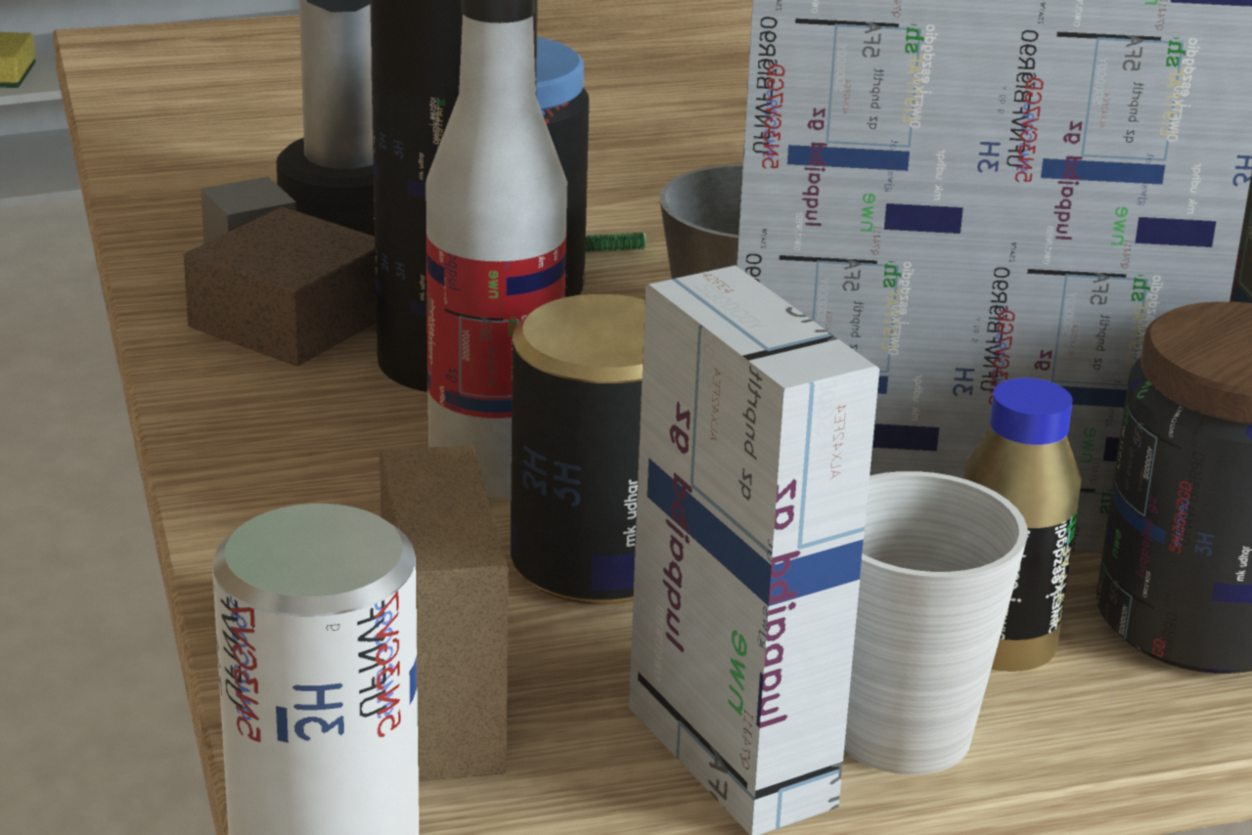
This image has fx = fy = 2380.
(1) How long would a straight line from the box seen at 283,285 to the bolt seen at 615,241 be? (Unit: centimeters) Return JSON.
Solution: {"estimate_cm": 21.0}
(2) Along the viewing direction, how far away is the bolt seen at 615,241? (Unit: centimeters) Return JSON.
Solution: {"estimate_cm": 127.3}
(3) Does the gap between the lens and the box seen at 283,285 exceed 200 cm? Return JSON.
Solution: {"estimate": false}
(4) Tell me if the bottle seen at 1047,503 is beyond 200 cm from the camera. Return JSON.
Solution: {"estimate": false}
(5) Please estimate how far the can seen at 577,446 lies from the bottle seen at 1047,503. (Unit: centimeters) Return JSON.
Solution: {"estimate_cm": 18.4}
